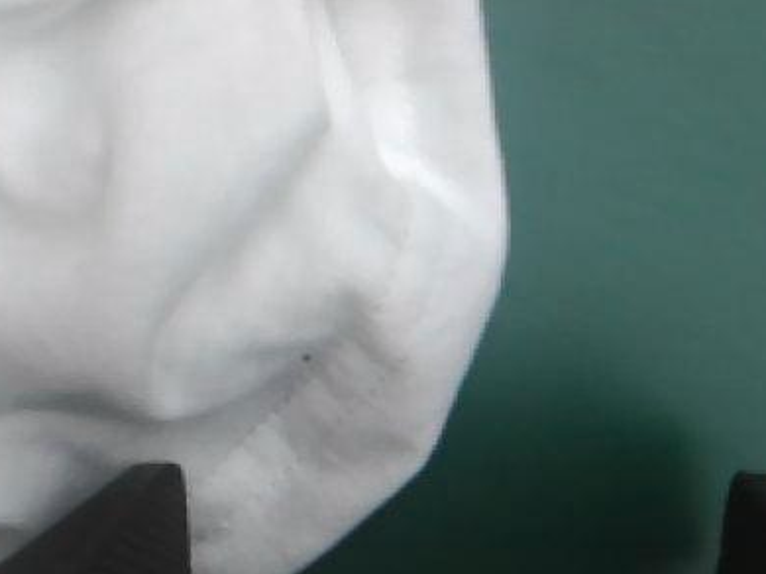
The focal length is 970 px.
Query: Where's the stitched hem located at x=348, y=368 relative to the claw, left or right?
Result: left
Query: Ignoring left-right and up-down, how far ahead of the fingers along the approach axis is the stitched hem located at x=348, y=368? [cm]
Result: 0.5 centimetres
